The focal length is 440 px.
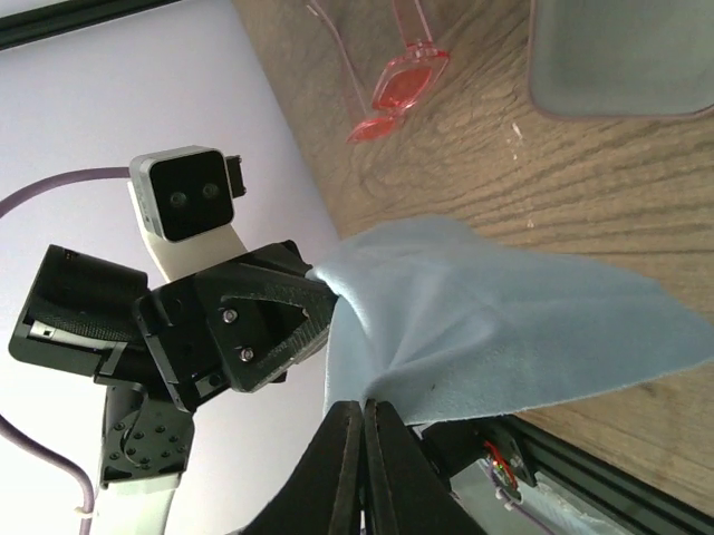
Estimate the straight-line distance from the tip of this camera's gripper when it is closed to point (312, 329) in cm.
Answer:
9.5

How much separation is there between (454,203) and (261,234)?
1.554 feet

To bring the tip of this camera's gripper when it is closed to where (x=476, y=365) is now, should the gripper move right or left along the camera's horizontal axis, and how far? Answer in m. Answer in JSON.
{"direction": "right", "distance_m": 0.026}

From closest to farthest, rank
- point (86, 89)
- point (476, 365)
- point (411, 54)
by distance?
1. point (476, 365)
2. point (411, 54)
3. point (86, 89)

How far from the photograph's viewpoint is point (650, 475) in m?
0.295

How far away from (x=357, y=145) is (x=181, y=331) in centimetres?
33.9

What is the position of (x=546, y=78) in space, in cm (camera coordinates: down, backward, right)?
(-7.6, -17.3, 7.6)

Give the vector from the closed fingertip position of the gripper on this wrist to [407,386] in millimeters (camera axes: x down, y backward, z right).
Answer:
(-8, -1, 10)

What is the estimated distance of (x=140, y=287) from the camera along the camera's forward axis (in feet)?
0.907

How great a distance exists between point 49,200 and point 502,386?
78.5cm

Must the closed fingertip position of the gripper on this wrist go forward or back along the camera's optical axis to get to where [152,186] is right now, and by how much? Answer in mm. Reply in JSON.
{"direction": "forward", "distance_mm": 109}

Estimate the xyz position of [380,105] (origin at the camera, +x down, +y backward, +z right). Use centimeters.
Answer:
(-12.3, -33.0, 2.0)

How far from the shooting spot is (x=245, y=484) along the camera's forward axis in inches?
29.67

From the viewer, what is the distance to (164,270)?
229 millimetres

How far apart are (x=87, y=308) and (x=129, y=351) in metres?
0.052

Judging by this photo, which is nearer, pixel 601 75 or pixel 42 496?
pixel 601 75

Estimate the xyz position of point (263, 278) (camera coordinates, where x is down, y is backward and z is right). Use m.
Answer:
(0.005, -0.199, -0.042)

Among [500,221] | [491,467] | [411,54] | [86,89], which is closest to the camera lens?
[411,54]

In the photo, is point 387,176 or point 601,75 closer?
point 601,75

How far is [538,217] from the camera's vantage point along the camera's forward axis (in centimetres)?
28.2

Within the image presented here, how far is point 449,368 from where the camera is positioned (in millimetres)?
98

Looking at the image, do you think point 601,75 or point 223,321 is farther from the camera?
point 223,321

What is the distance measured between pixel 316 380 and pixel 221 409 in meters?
0.171

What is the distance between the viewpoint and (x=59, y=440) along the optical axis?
66.6 centimetres

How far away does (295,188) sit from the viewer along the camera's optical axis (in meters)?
0.786

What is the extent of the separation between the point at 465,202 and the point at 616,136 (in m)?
0.148

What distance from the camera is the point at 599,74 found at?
0.565ft
